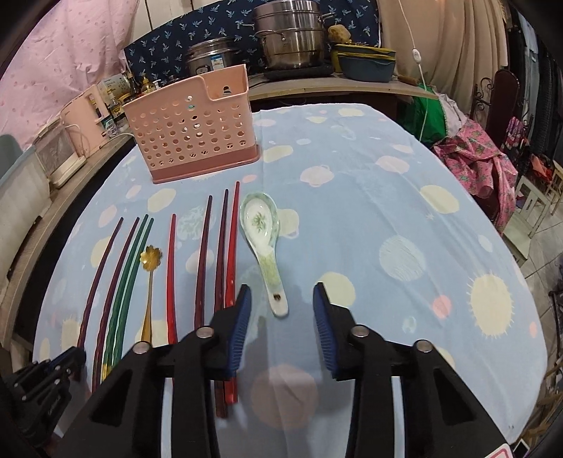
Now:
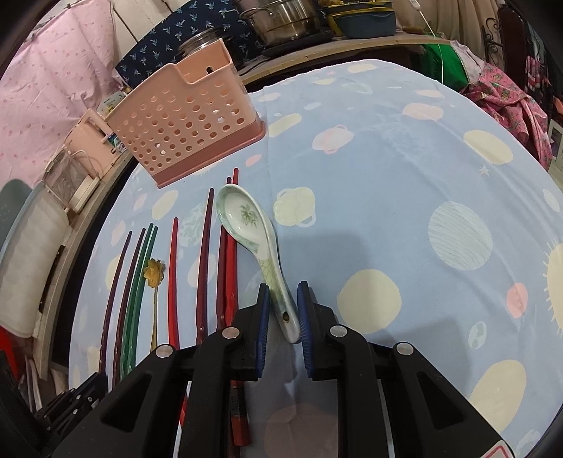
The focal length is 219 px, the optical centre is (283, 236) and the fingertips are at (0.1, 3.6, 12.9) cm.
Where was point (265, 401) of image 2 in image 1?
[250, 362]
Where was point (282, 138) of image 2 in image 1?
[275, 165]
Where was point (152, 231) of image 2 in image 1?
[148, 221]
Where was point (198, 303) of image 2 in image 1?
[198, 287]
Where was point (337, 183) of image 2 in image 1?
[317, 210]
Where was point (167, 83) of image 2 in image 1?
[192, 93]
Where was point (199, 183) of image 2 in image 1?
[197, 187]
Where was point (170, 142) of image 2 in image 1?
[177, 145]
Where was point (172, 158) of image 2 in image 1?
[175, 160]
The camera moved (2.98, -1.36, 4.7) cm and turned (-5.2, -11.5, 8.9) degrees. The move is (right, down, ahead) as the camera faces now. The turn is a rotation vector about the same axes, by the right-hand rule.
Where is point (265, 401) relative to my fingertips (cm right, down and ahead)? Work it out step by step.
In image 1: (250, 362)
Lens distortion: too large to triangulate
Depth by eye ≈ 9.4 cm
Right of the camera ≈ -0.9 cm
Down from the camera ≈ 8.9 cm
Offset = (right, down, depth) - fingertips = (-0.9, 8.9, 9.4) - (0.1, 3.6, 12.9) = (-1.0, 5.3, -3.5) cm
Would closing now pinch that exact spot? no
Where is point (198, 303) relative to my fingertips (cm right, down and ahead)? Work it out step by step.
In image 1: (198, 287)
Lens distortion: small
Without the rotation = (198, 287) rotated by (5.2, 11.5, -8.9) degrees = (253, 273)
Shift in x = 253 - 198 = 55 px
Pixels from centre = 253 - 283 = -30 px
Depth = (focal length · move right - pixels from centre · move ahead) / shift = (219 · 2.98 - (-30) · 4.7) / 55 = (652.62 - (-141)) / 55 = 793.62 / 55 = 14.4 cm
Right of the camera ≈ -6.0 cm
Down from the camera ≈ 4.8 cm
Offset = (right, down, depth) - fingertips = (-6.0, 4.8, 14.4) - (0.1, 3.6, 12.9) = (-6.1, 1.2, 1.5) cm
Would closing now pinch that exact spot? no
